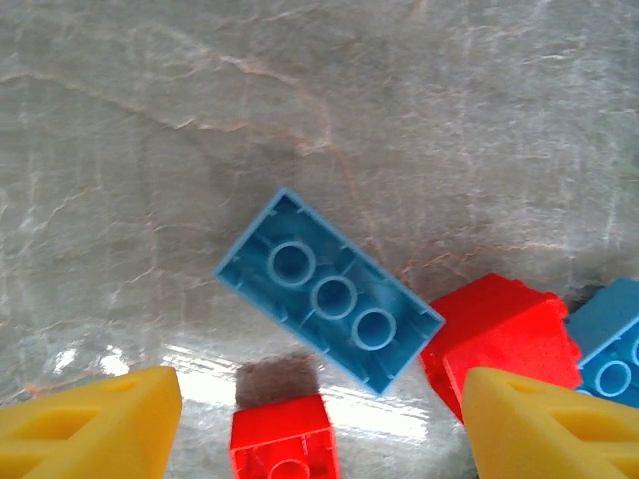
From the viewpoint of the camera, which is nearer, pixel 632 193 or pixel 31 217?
pixel 31 217

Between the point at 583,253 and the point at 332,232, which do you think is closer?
the point at 332,232

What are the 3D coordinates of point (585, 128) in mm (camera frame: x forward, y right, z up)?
(143, 97, 40)

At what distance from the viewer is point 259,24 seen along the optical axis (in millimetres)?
121

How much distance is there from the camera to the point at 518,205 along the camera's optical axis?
143 millimetres

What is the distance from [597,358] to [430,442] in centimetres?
6.7

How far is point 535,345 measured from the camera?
117 millimetres

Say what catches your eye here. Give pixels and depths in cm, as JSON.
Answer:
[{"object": "upturned blue brick", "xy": [330, 297], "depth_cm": 11.9}]

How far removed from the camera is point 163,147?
0.399 feet

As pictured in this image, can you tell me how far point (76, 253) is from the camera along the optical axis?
0.401 feet

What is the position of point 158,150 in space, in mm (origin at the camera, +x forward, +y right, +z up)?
(122, -50, 28)

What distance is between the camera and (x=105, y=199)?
0.12 meters

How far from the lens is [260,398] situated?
0.457 ft

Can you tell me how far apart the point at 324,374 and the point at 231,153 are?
0.08m

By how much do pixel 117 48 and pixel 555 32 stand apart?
0.14 metres

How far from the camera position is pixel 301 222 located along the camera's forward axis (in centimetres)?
11.4

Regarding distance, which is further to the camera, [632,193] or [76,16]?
[632,193]

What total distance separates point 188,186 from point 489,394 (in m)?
0.10
